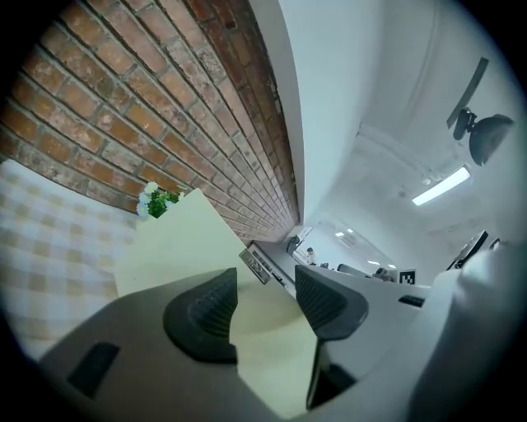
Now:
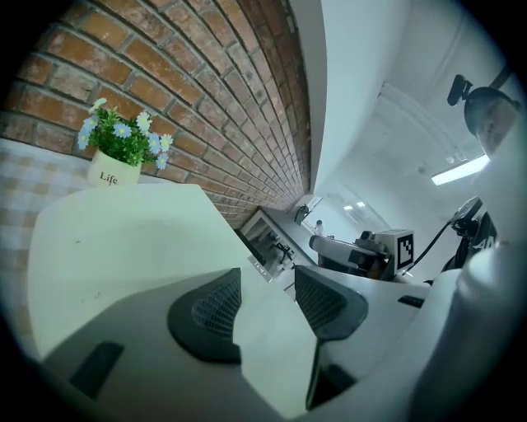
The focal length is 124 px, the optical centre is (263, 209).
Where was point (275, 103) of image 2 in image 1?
[265, 167]
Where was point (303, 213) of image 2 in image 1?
[294, 243]
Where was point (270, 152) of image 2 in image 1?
[262, 199]
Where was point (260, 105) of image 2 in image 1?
[255, 171]
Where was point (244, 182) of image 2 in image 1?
[241, 223]
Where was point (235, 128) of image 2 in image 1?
[237, 189]
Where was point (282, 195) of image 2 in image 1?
[273, 229]
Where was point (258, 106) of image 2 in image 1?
[253, 172]
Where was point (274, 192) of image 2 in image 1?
[266, 228]
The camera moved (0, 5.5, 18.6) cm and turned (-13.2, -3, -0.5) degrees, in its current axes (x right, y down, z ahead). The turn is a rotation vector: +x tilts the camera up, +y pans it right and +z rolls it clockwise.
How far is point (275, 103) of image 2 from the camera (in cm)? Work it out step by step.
In image 1: (265, 167)
Lens distortion: too large to triangulate
Estimated depth ≈ 43.6 cm
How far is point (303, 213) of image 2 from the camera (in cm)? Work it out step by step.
In image 1: (294, 243)
Lens distortion: small
Without the rotation = (294, 243) rotated by (13.2, 3, 0.5) degrees = (300, 214)
Shift in x = 300 - 303 = -3 px, too small to triangulate
Estimated depth ≈ 246.3 cm
